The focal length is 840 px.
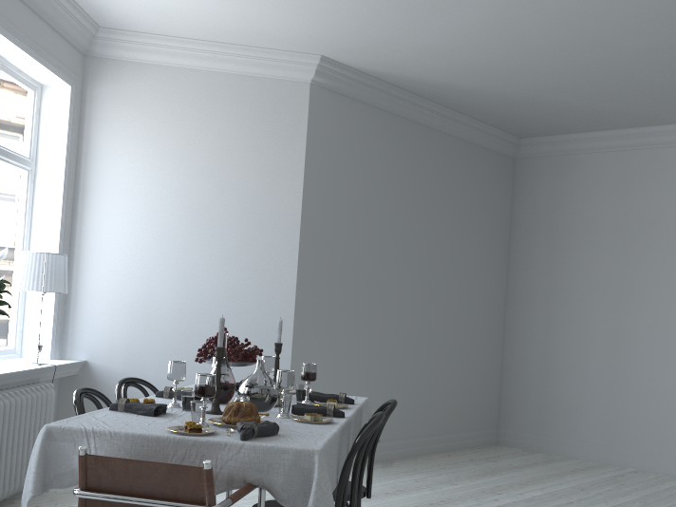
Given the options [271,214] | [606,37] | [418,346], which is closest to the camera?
[606,37]

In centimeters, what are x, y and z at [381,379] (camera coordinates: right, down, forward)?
(39, 114, 759)

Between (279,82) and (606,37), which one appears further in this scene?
(279,82)

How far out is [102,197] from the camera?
21.1 ft

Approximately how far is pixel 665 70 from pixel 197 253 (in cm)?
387

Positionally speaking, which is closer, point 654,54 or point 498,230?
point 654,54

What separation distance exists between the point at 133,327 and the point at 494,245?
4.25 meters

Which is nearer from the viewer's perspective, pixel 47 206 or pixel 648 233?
pixel 47 206

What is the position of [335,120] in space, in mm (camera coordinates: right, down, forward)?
(-21, -1111, 7073)

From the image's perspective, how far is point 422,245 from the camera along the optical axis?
8054mm

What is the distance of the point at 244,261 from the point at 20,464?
2321mm

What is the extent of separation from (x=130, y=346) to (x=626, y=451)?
496 centimetres

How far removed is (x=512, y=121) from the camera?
27.8ft

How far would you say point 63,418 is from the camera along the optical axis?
6295 millimetres

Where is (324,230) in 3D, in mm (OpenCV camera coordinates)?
(-114, -191, 6973)

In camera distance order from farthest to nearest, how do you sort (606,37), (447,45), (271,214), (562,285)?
(562,285), (271,214), (447,45), (606,37)

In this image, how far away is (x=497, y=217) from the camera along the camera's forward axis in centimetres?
915

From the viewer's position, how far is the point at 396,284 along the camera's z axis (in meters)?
7.75

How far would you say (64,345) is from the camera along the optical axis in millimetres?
6327

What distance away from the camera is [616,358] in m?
8.44

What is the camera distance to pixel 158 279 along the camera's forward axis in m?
6.50

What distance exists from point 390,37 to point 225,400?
3.23 meters

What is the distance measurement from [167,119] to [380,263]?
7.45 ft
